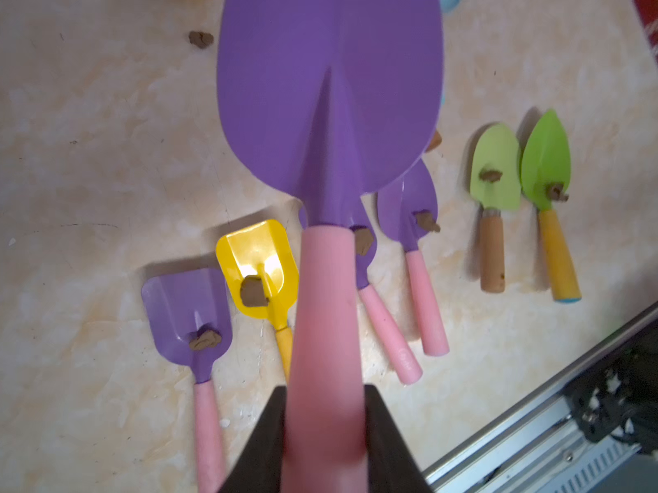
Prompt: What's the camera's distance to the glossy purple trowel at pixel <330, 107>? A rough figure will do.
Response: Maybe 9 centimetres.

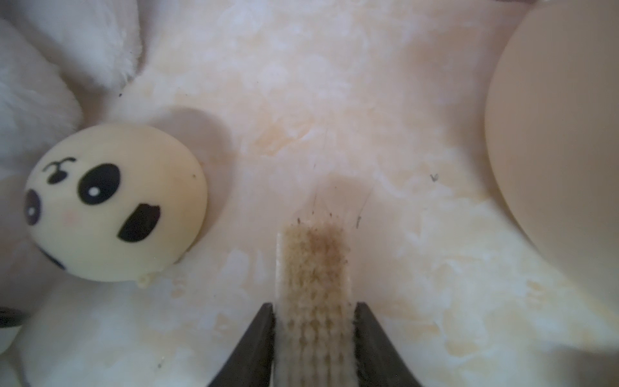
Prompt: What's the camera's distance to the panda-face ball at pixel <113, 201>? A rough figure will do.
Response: Maybe 8 centimetres.

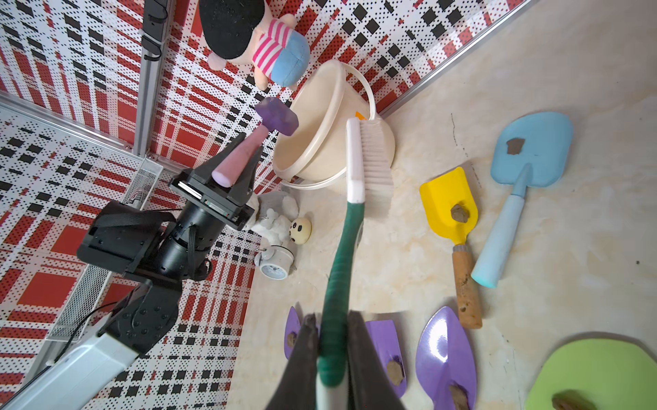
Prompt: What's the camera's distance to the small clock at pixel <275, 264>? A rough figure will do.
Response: Maybe 58 centimetres.

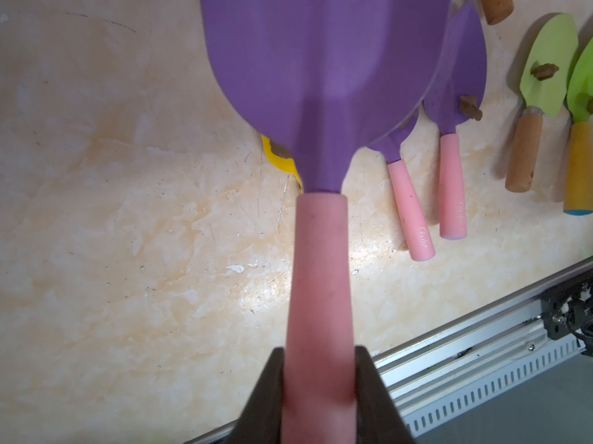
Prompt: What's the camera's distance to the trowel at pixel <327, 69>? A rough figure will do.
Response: Maybe 9 centimetres.

